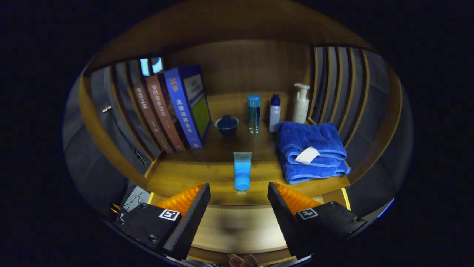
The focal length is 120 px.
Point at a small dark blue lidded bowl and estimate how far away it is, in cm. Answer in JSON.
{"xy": [226, 125], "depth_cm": 34.6}
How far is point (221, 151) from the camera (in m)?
0.33
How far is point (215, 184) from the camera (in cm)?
24.1
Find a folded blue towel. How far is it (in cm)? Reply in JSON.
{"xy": [311, 152], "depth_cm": 20.0}
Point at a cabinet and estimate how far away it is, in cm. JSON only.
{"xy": [237, 226], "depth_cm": 16.3}
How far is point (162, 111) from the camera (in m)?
0.24
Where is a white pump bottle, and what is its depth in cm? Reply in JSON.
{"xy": [301, 104], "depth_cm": 30.7}
